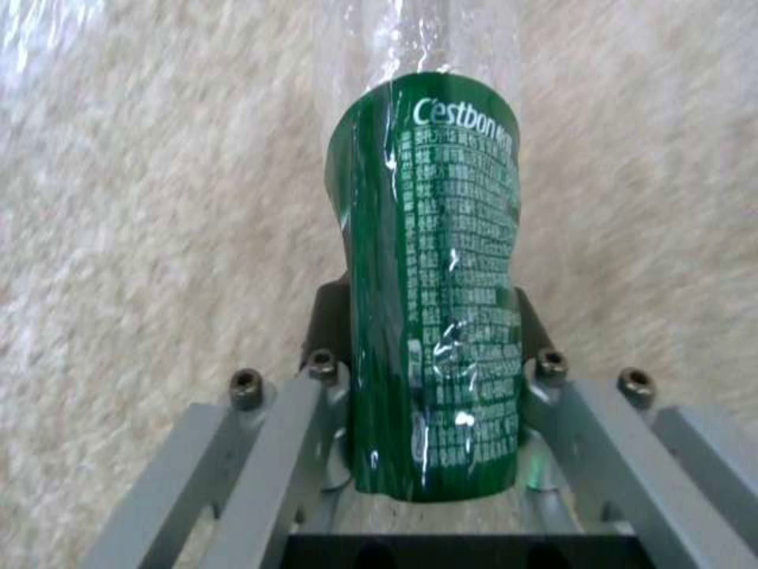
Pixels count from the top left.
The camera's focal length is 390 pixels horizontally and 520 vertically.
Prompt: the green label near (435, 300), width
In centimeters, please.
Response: 4.1 centimeters

